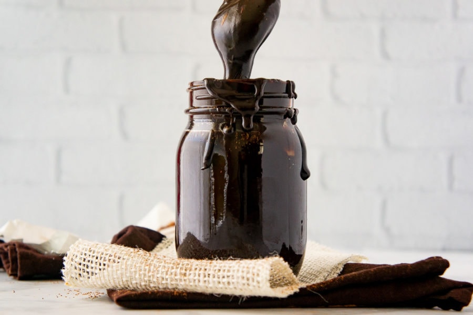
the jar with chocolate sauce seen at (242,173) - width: 8.3 cm.
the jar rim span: 6.8 cm.
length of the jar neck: 6.7 cm.
